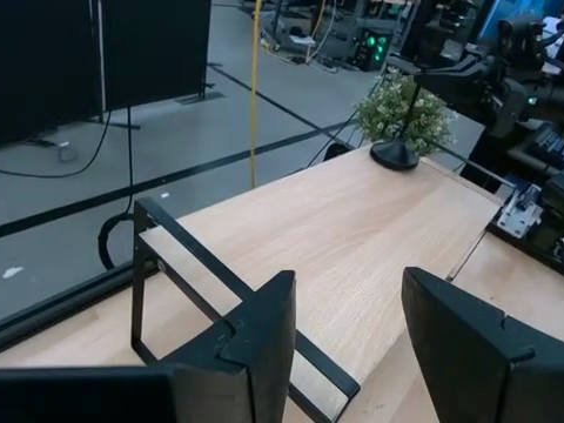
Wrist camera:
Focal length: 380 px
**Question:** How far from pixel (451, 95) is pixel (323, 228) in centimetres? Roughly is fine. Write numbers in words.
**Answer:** Twenty-four centimetres

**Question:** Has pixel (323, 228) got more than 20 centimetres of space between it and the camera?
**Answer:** Yes

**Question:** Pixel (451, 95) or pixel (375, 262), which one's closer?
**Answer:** Pixel (375, 262)

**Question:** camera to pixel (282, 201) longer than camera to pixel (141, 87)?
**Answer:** No

